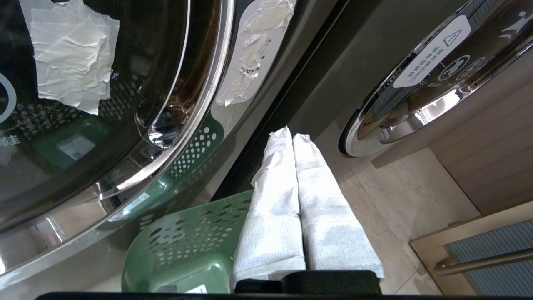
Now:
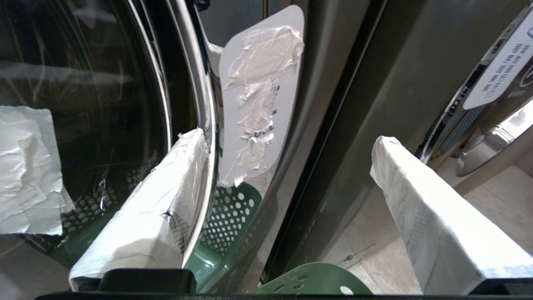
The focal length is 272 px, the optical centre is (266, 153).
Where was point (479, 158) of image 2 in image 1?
[400, 132]
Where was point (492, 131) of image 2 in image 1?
[414, 113]
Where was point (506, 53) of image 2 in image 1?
[428, 51]
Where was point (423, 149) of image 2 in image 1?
[359, 113]
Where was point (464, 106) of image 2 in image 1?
[394, 85]
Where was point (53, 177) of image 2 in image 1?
[106, 70]
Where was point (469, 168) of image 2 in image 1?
[391, 138]
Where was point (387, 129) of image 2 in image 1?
[337, 90]
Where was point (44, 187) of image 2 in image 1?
[98, 76]
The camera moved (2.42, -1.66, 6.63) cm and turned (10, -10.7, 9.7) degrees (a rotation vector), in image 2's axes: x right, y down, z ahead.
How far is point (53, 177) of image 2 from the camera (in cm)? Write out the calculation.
Match in image 1: (106, 70)
Lens distortion: small
Corrected for the turn = (106, 70) rotated by (-10, 10.7, -9.7) degrees = (165, 145)
Shift in x = 165 - 53 = 112 px
Pixels from centre = 165 - 266 = -101 px
Depth = (focal length × move right - pixels from centre × move ahead) / shift = (272 × 2.42 - (-101) × 6.63) / 112 = (658.24 - (-669.63)) / 112 = 1327.87 / 112 = 11.9 cm
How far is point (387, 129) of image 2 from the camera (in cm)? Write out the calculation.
Match in image 1: (337, 90)
Lens distortion: small
Corrected for the turn = (337, 90) rotated by (-10, 10.7, -9.7) degrees = (383, 120)
Shift in y = 120 - 129 = -9 px, too small to triangulate
Depth by eye ≈ 24.7 cm
